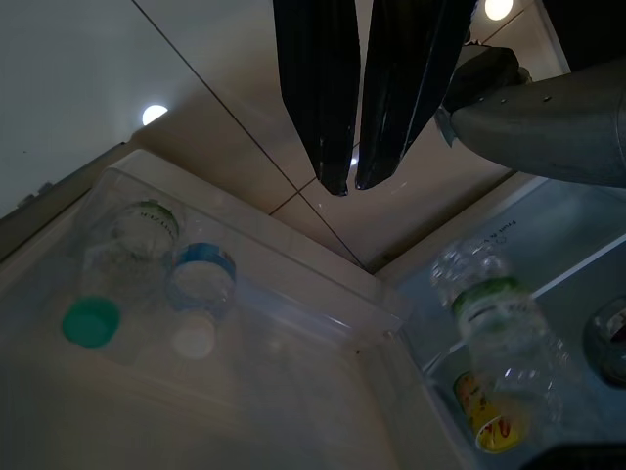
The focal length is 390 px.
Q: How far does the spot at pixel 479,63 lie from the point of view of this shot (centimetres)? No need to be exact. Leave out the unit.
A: 42
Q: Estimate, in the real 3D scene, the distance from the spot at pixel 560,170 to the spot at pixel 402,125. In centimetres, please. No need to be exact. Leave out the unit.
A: 33
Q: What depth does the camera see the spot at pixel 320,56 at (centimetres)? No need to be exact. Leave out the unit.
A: 7
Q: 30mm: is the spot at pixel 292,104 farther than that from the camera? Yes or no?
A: yes
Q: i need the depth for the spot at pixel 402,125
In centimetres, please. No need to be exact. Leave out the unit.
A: 8
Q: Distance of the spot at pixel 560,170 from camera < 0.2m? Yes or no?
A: no
